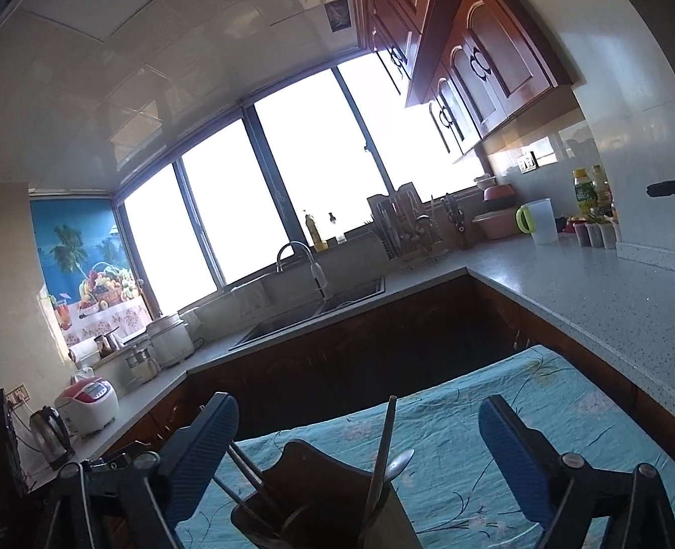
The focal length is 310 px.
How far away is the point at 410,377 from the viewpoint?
1.242 meters

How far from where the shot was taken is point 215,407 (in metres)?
0.092

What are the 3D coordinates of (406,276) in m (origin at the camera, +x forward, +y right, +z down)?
(1.405, 0.320, 0.006)

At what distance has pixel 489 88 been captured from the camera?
812 mm

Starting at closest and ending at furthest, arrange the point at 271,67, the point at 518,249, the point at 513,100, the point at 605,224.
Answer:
1. the point at 605,224
2. the point at 513,100
3. the point at 518,249
4. the point at 271,67

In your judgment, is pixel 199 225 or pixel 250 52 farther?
pixel 199 225

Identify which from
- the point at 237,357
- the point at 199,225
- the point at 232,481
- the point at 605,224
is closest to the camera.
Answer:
the point at 232,481

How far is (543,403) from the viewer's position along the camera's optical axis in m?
0.349

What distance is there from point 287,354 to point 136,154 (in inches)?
73.27

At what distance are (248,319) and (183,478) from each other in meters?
1.902

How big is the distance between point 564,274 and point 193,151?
234.1cm

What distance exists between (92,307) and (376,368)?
1.847 metres

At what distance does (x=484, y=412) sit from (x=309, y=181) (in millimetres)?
1956

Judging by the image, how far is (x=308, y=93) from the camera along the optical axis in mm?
1846

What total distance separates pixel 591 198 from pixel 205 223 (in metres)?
2.224

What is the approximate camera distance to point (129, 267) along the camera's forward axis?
207.4cm

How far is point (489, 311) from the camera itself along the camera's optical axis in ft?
3.251

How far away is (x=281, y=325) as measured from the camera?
157.2 cm

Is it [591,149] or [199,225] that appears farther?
[199,225]

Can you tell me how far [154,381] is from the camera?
1440 mm

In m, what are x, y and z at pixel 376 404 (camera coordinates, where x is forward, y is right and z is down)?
(1.281, 0.170, 0.574)

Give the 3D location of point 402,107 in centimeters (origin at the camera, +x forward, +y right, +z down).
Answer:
(164.4, 37.4, -102.1)
